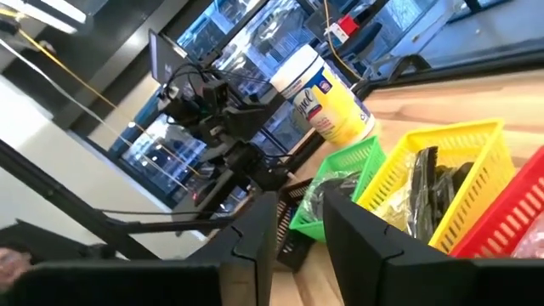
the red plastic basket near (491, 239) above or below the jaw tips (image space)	Below.
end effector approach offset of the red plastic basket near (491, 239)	0.061 m.
